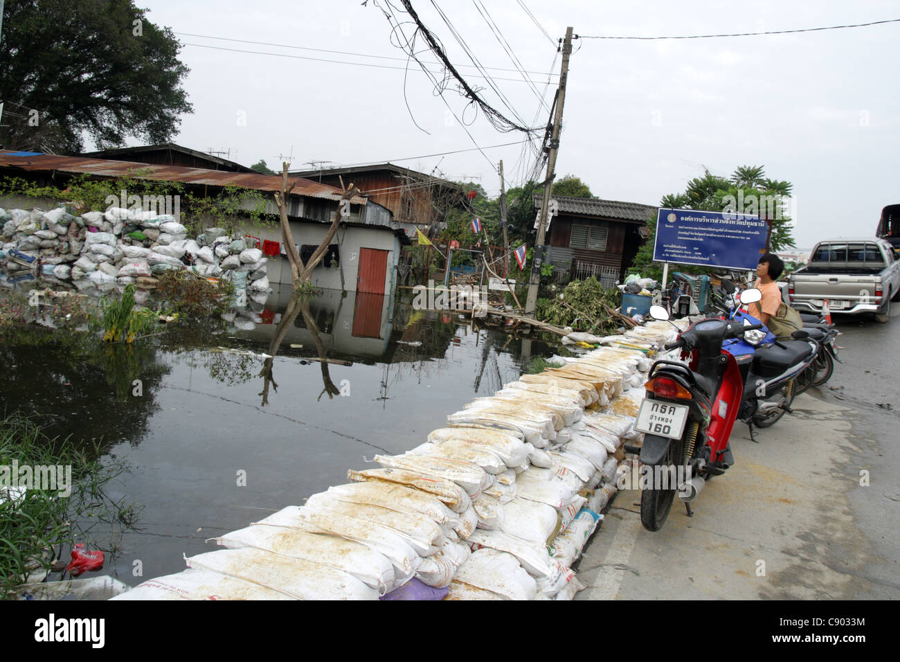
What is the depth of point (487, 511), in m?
3.044
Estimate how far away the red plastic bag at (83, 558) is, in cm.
298.6
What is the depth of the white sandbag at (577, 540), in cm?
337.2
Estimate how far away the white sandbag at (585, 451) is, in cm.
430.1
